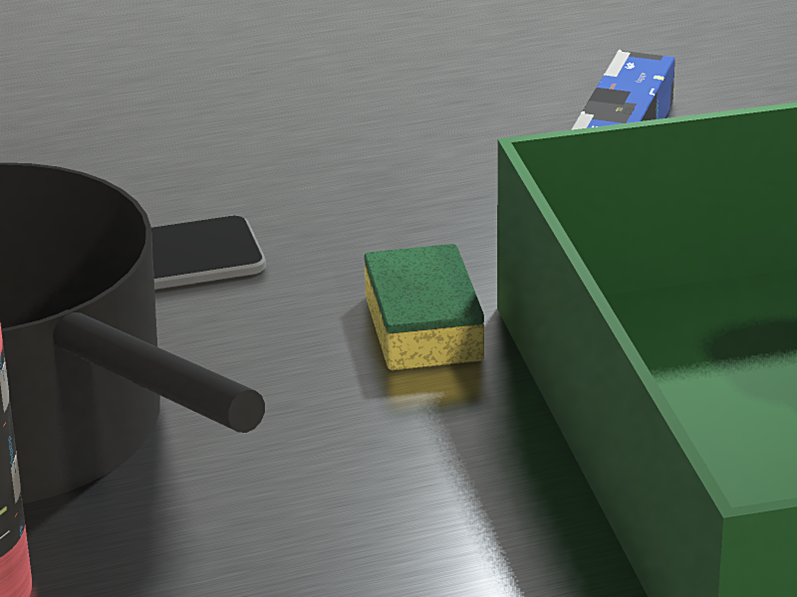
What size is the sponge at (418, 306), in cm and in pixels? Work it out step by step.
Actual size ≈ 7.0 cm
Edge pixels: (370, 312), (478, 300)
Size in pixels = sqrt((478 - 370)^2 + (312 - 300)^2) = 109 px
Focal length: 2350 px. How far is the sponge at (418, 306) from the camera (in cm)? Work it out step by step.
Distance = focal length * actual size / size in pixels = 2350 * 7.0 / 109 = 150.9 cm
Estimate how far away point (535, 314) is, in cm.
138.8
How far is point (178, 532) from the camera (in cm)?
128.6
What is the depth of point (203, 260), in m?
1.526
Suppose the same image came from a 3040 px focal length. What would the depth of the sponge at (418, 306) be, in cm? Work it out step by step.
Distance = focal length * actual size / size in pixels = 3040 * 7.0 / 109 = 195.2 cm
